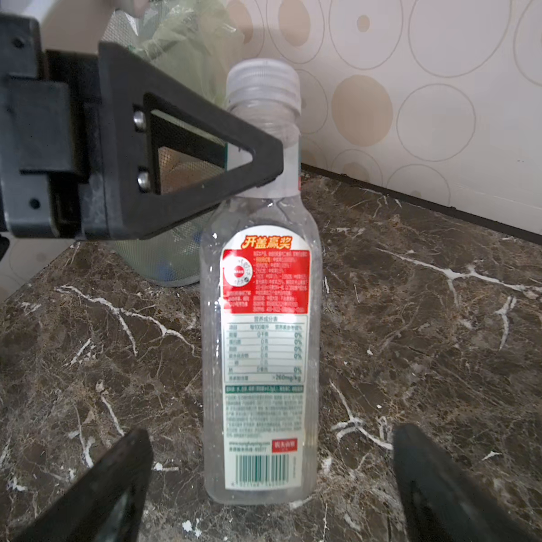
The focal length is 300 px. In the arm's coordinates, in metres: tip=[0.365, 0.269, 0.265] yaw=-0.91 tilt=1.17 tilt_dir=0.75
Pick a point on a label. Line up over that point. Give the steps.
Label: pixel (265, 254)
Spot straight below the gripper: (300, 477)
Error right in the picture ~ -0.003 m
Error up in the picture ~ 0.072 m
Picture right, in the arm's axes = (cos(yaw), sin(yaw)) = (cos(-0.91), sin(-0.91)) = (0.614, -0.790)
Picture up, in the arm's axes = (-sin(yaw), cos(yaw)) = (0.790, 0.614)
Move = error right * picture right + error up * picture up = -0.003 * (0.614, -0.790) + 0.072 * (0.790, 0.614) = (0.055, 0.047) m
Goal = tip + move = (0.365, 0.269) + (0.055, 0.047) = (0.420, 0.316) m
Distance to move = sqrt(0.055**2 + 0.047**2) = 0.072 m
Lined up before the move (within 0.02 m)? 0.072 >= 0.02, so no
